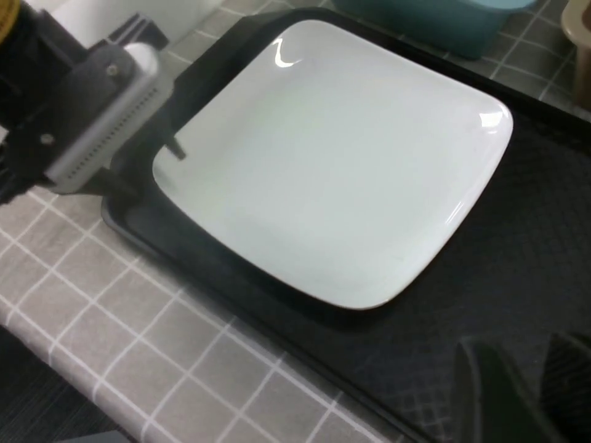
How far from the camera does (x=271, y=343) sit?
403 mm

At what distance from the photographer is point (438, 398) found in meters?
0.370

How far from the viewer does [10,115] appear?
11.65 inches

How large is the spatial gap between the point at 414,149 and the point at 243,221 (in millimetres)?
156

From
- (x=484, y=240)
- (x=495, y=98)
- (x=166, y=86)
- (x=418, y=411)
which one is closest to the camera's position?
(x=166, y=86)

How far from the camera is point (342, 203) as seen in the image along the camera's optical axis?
0.452 m

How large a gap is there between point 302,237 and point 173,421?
0.533ft

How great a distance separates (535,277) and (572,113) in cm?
16.7

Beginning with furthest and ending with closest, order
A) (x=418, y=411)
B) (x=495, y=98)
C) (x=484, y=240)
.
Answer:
(x=495, y=98) → (x=484, y=240) → (x=418, y=411)

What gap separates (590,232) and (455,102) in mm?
153

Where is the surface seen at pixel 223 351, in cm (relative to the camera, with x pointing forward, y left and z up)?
(40.3, 5.2, -9.3)

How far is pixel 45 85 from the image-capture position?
0.291 m

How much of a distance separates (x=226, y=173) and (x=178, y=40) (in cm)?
17.5

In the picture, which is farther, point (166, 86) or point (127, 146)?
point (127, 146)

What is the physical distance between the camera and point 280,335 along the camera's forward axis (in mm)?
401

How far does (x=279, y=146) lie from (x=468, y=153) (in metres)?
0.160

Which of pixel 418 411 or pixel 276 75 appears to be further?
pixel 276 75

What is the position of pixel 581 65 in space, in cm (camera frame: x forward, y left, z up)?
(44.0, -22.7, 12.4)

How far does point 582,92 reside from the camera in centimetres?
46.6

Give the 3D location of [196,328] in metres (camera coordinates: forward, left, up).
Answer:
(0.414, 0.073, -0.079)

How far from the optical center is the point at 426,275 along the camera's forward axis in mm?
415

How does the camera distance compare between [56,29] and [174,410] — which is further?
[174,410]

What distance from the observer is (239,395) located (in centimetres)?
38.5
